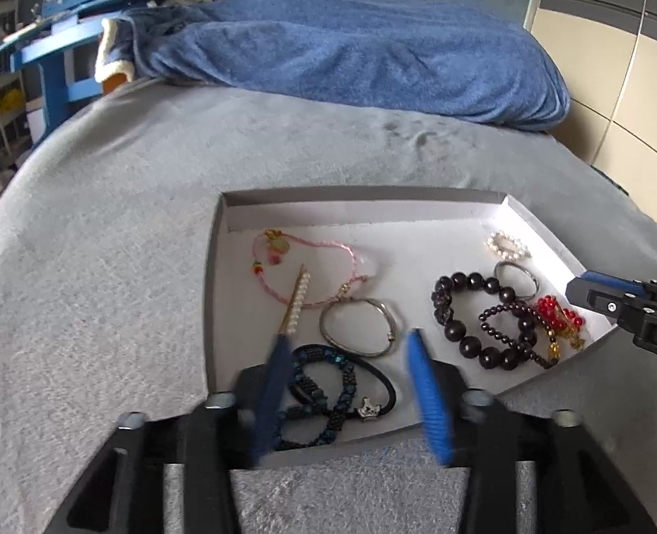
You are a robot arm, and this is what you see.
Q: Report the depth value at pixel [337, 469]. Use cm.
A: 12.5 centimetres, roughly.
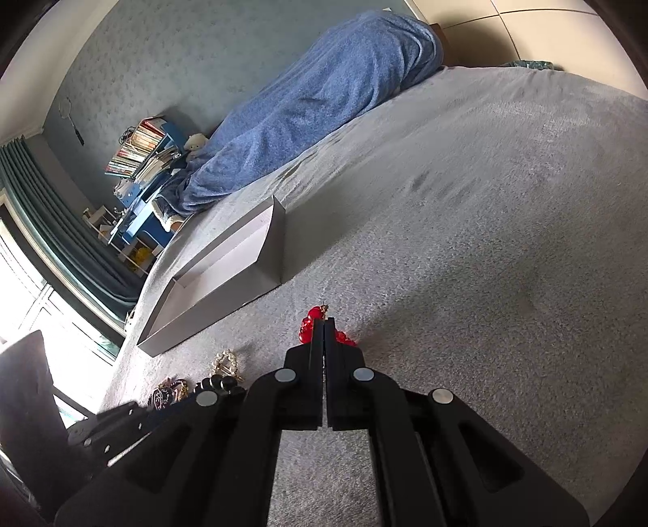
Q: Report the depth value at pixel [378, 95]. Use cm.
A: 64.8 centimetres, roughly.
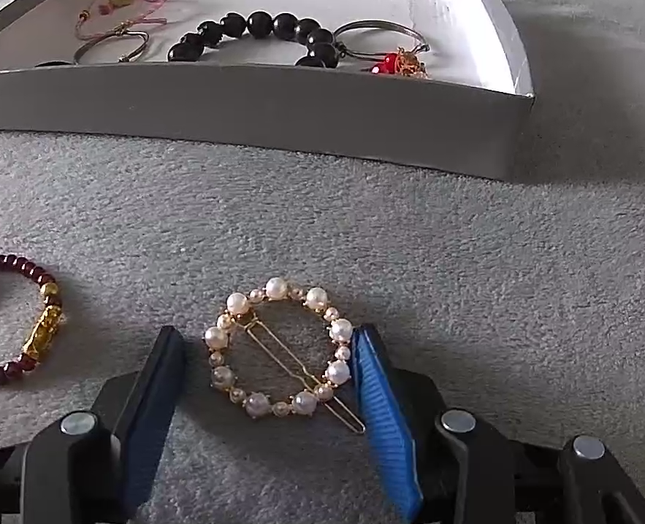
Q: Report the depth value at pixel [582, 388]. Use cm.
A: 11.0 centimetres, roughly.
